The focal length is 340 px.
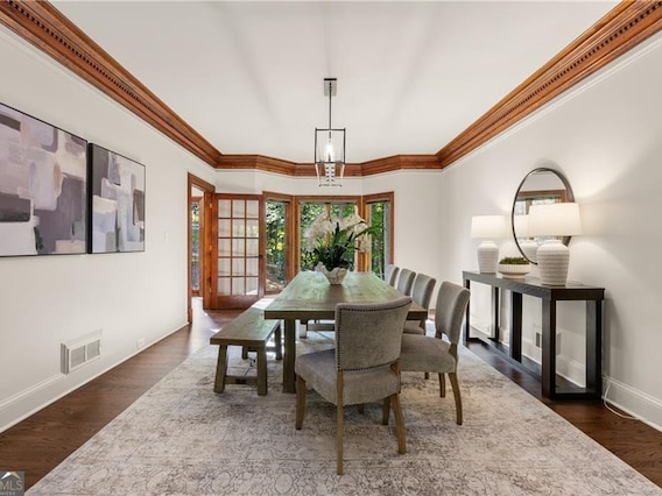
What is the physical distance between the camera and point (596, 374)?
2526 millimetres

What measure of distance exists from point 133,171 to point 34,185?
1.23 meters

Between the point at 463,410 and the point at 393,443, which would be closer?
the point at 393,443

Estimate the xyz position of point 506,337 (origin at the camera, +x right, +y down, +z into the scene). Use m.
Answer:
(1.96, 1.00, 3.87)

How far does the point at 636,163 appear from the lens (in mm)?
2297

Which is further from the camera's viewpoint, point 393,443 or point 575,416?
point 575,416

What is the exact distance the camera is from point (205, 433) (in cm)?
204

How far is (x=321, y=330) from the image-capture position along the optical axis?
11.0 ft

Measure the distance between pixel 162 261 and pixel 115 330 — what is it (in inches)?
45.2

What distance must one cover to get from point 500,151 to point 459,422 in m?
3.15

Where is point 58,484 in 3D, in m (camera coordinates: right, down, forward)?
(-1.29, 1.12, 1.58)

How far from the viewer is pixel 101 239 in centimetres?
285

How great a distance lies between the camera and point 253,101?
11.5 feet

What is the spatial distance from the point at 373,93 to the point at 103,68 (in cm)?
234

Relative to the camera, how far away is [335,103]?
3.53m

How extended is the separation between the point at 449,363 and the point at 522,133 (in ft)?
8.89

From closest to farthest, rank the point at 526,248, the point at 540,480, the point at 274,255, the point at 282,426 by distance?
the point at 540,480 < the point at 282,426 < the point at 526,248 < the point at 274,255

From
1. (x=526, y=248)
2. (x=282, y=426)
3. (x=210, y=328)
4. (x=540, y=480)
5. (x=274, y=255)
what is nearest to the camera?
(x=540, y=480)

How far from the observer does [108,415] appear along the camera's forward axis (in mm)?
2239

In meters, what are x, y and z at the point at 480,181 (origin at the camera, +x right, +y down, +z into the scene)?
(1.96, -0.88, 4.53)

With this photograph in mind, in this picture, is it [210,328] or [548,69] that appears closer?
[548,69]

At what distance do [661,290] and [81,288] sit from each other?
159 inches

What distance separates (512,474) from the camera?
1722 mm
